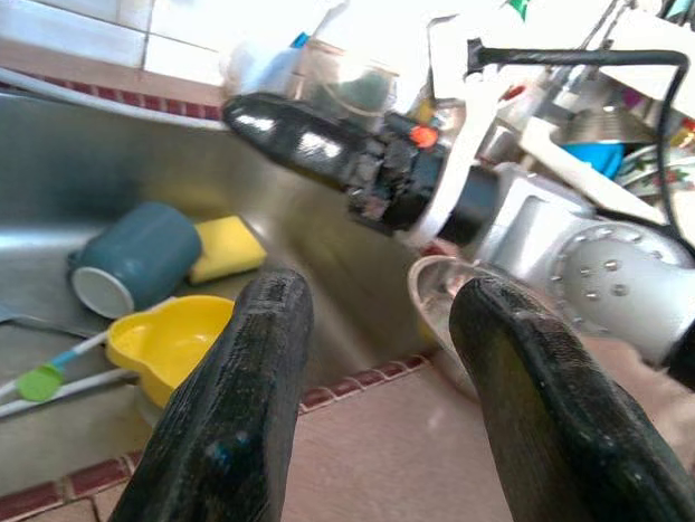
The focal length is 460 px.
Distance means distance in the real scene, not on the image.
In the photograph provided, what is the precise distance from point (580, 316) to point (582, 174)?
2.124 ft

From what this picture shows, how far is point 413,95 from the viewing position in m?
0.566

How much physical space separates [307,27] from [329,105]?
8.0cm

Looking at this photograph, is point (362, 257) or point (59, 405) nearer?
point (59, 405)

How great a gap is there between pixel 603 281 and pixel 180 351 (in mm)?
298

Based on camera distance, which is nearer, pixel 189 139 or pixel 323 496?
pixel 323 496

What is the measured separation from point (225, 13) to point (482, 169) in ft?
1.229

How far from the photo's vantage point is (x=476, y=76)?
0.206 meters

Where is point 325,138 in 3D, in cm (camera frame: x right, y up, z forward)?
(-1.0, 5.4, 19.9)

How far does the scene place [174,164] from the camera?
0.446 meters

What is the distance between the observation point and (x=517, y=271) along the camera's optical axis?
0.228 meters

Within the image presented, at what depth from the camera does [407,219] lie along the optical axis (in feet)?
0.719

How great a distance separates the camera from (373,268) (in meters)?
0.465

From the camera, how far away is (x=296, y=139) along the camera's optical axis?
0.644 ft

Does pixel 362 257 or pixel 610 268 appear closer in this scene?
pixel 610 268

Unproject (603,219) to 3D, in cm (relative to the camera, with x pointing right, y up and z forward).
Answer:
(12.9, 2.1, 22.4)

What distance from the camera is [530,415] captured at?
6.9cm
